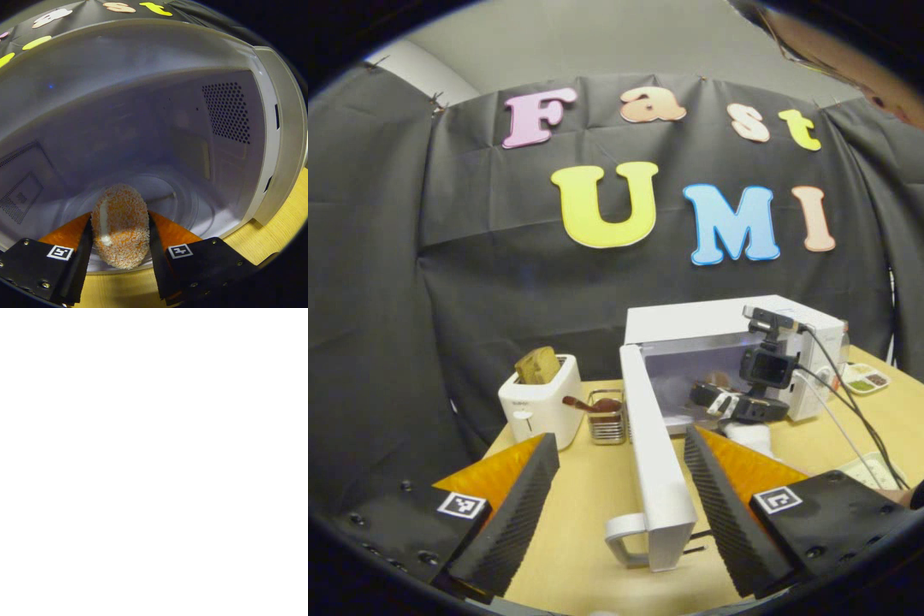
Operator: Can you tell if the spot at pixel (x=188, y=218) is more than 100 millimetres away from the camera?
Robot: yes
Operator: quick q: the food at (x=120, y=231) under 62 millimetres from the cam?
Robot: no
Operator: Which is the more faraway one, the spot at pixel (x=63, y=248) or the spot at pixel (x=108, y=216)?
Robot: the spot at pixel (x=108, y=216)
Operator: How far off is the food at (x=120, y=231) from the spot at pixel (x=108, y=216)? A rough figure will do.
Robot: 19 millimetres
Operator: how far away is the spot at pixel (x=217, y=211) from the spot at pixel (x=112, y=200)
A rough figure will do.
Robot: 132 millimetres
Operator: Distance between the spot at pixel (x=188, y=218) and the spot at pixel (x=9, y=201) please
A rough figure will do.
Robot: 259 millimetres
